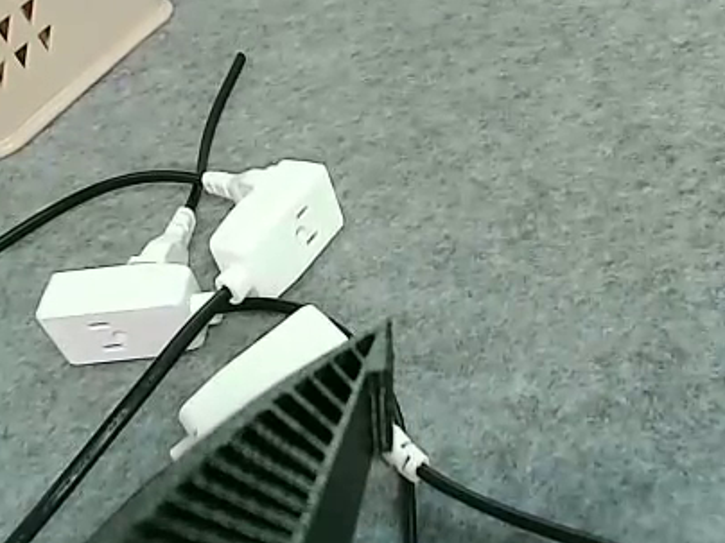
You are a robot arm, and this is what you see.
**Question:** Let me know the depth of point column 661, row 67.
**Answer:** Close to 31.2 centimeters.

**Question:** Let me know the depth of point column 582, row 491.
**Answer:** Close to 20.6 centimeters.

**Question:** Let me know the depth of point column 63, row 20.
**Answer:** Close to 41.2 centimeters.

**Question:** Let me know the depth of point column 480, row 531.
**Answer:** Close to 20.8 centimeters.

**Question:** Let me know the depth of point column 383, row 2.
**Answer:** Close to 41.1 centimeters.

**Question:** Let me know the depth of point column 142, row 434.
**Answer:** Close to 26.3 centimeters.

